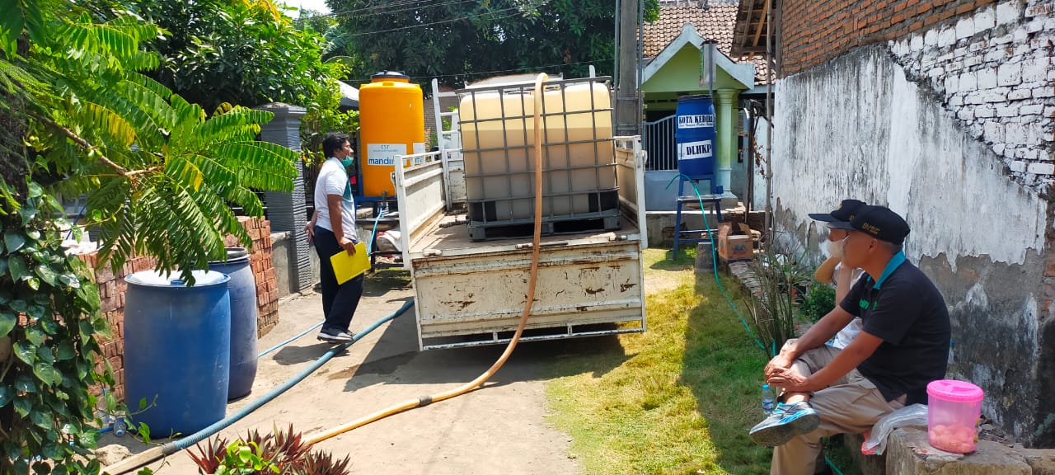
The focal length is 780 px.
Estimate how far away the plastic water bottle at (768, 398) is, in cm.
402.3
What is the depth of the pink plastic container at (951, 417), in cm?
269.9
